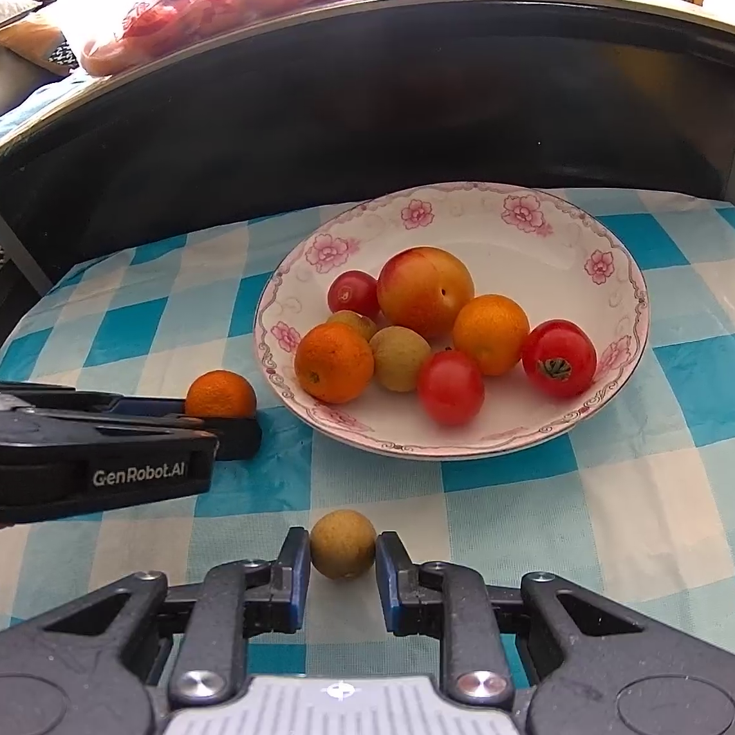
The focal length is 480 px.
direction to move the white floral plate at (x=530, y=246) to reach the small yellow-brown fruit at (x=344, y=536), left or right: left
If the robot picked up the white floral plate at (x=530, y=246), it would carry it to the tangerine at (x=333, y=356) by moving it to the left in the frame.
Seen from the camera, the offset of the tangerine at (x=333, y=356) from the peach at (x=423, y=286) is 38 mm left, 32 mm down and 11 mm back.
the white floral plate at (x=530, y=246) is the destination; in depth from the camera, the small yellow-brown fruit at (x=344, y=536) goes farther
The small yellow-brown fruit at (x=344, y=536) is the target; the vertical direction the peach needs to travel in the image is down.
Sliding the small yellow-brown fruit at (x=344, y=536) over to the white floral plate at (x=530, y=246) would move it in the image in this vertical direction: up.
